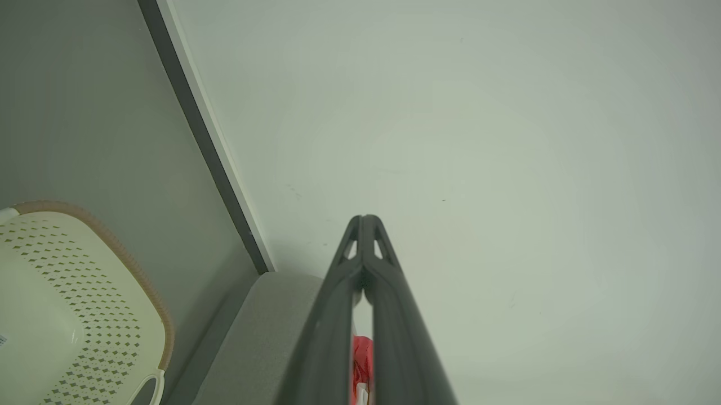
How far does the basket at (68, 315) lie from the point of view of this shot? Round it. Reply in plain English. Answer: Relative to the camera, the basket at (68, 315) sits at a depth of 35 cm.
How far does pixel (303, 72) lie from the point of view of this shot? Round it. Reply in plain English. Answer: Relative to the camera, pixel (303, 72) sits at a depth of 53 cm.
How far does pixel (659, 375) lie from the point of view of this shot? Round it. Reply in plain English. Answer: Relative to the camera, pixel (659, 375) sits at a depth of 74 cm.
